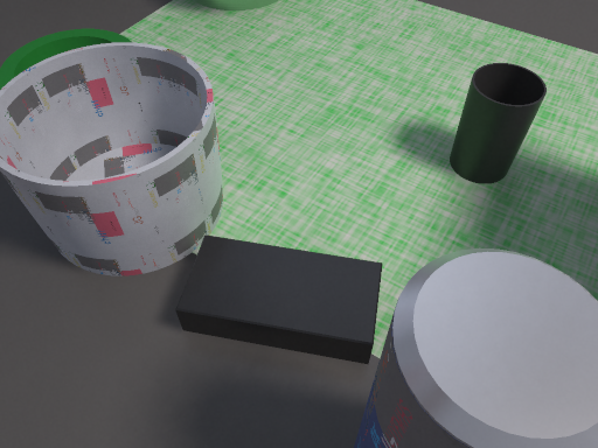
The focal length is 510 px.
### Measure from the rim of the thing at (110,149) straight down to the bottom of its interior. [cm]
7.1

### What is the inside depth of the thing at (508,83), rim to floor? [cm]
5.5

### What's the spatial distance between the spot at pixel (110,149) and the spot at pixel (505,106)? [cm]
24.3

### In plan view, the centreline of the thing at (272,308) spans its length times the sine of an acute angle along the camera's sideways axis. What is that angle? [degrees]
79

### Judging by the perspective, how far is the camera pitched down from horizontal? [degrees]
51

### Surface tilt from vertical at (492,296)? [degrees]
90

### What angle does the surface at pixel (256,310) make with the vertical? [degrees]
90

